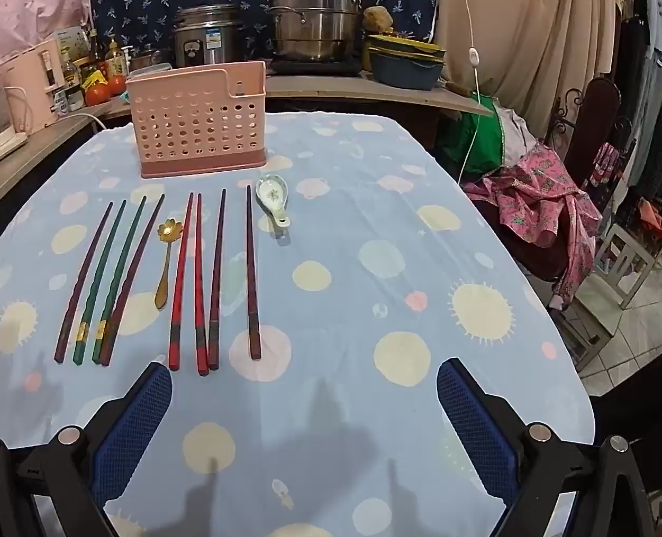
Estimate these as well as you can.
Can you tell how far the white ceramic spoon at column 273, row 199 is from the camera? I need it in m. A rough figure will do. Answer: 0.37
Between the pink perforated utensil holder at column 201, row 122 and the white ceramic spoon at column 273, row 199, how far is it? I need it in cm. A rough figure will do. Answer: 15
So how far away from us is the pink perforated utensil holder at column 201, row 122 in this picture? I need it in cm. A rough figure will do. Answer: 37
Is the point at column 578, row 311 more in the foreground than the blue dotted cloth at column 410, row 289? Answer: No.
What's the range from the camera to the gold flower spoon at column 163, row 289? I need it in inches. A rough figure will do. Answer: 10
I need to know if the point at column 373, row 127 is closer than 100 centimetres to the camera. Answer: Yes.
